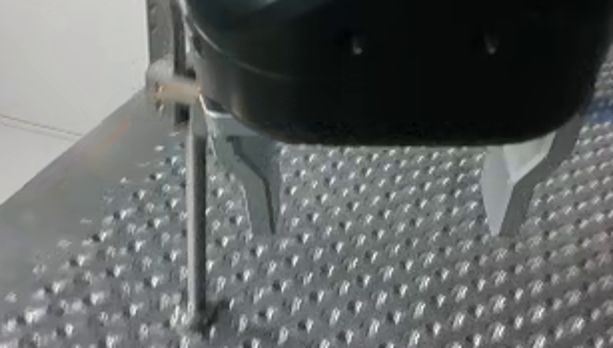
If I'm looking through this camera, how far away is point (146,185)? 0.371 m.
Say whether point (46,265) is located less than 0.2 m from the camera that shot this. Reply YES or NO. NO.
